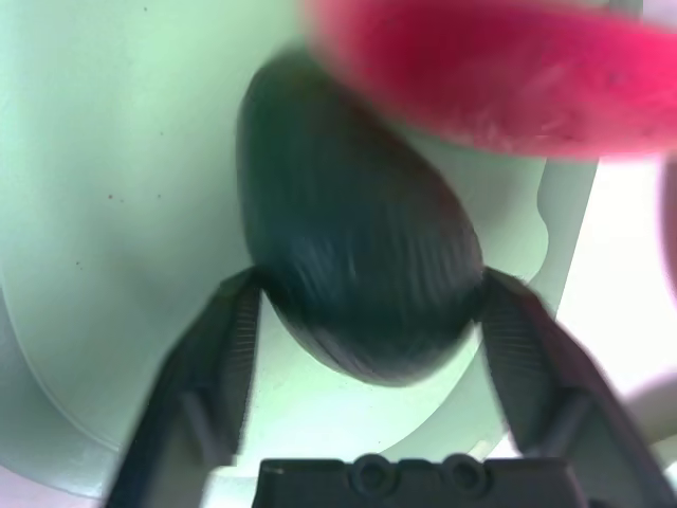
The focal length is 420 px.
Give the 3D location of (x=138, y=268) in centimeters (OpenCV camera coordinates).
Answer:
(-6.5, 0.5, 13.8)

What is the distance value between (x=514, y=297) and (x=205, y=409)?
0.08m

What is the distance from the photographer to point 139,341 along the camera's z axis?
0.14m

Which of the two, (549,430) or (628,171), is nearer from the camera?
(549,430)

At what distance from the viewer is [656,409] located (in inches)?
6.67

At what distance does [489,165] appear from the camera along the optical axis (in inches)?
5.76

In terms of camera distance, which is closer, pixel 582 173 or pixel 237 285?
pixel 237 285

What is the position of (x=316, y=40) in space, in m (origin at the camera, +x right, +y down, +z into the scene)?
(-0.005, -0.066, 0.128)

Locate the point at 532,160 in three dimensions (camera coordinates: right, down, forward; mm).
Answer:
(72, -34, 149)

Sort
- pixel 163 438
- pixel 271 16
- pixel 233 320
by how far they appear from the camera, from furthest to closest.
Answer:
1. pixel 271 16
2. pixel 233 320
3. pixel 163 438

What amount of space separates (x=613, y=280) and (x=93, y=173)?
18.8 cm

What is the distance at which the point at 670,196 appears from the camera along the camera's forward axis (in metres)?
0.15

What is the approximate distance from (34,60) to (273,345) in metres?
0.12

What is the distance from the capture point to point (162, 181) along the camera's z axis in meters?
0.13

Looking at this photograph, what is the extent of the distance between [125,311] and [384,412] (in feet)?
0.33

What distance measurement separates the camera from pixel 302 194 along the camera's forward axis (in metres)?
0.11

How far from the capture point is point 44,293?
13.5 centimetres

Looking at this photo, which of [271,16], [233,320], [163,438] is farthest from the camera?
[271,16]

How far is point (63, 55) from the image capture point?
123mm

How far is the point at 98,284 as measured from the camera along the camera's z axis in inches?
5.39

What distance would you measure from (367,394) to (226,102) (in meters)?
0.11

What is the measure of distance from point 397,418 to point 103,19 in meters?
0.17
